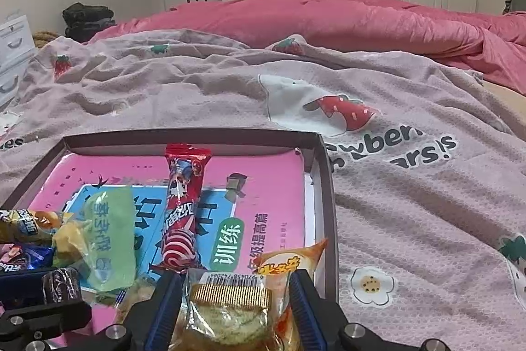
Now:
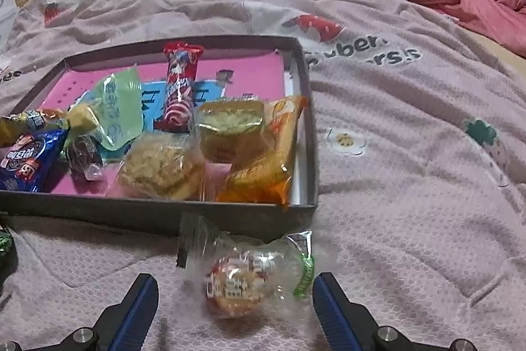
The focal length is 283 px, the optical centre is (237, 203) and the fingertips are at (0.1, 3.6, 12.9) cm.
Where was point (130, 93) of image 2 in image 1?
[123, 221]
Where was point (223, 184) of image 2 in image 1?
out of view
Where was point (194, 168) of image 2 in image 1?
[189, 350]
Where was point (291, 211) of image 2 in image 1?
out of view
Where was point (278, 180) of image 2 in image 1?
out of view
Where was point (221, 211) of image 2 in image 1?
out of view
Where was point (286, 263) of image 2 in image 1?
out of view
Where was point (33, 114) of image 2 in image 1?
[25, 216]
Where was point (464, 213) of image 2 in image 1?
out of view
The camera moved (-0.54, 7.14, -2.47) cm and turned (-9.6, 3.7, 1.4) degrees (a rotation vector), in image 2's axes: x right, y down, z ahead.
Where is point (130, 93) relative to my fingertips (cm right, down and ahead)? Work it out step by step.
Match in image 1: (123, 221)
Lens distortion: too large to triangulate
Estimated depth ≈ 20.7 cm
Right of the camera ≈ -8.7 cm
Down from the camera ≈ -9.0 cm
From the fingertips = (right, down, depth) - fingertips = (-8.7, -9.0, 20.7) - (0.1, 3.6, 12.9) = (-8.8, -12.6, 7.8) cm
Is that point where the fingertips would close? no
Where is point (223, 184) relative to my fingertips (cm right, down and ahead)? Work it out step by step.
Match in image 1: out of view, so can't triangulate
Estimated depth ≈ 15.1 cm
Right of the camera = (x - centre x) * depth / focal length = (223 - 237) * 15.1 / 283 = -0.7 cm
Down from the camera = (y - centre y) * depth / focal length = (184 - 203) * 15.1 / 283 = -1.0 cm
From the fingertips = (right, down, depth) - fingertips = (-0.7, -1.0, 15.1) - (0.1, 3.6, 12.9) = (-0.8, -4.6, 2.2) cm
Is that point where the fingertips would close? no
